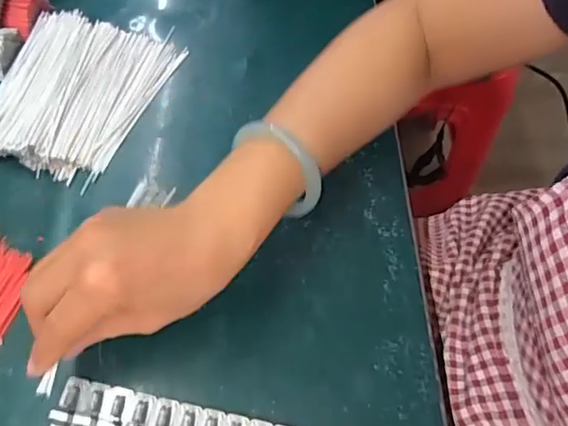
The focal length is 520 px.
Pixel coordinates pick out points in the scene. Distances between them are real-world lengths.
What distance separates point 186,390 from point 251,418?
0.147ft

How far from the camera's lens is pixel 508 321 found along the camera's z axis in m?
0.40

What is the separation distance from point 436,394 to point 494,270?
0.418 feet

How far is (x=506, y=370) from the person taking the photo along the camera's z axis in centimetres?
38.6

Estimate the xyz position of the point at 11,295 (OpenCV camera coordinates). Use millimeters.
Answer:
(-190, 56, 355)

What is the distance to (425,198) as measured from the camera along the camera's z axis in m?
1.01

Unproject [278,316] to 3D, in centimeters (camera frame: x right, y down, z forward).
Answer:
(-0.5, 7.0, 36.6)

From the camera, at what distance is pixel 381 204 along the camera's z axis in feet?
1.34

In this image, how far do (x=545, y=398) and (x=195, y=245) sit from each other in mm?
246

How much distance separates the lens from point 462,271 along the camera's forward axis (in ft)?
1.48

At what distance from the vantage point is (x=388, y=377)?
35.0 cm

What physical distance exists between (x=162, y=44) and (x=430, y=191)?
2.175 feet

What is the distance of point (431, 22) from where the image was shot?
337 mm

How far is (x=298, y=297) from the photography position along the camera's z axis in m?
0.37

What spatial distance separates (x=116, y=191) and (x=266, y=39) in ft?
0.69

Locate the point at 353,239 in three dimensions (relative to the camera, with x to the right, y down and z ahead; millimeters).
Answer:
(50, 18, 392)

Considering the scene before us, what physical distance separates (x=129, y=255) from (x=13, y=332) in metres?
0.14

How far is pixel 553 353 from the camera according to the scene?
276mm

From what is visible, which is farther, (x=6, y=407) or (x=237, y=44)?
(x=237, y=44)
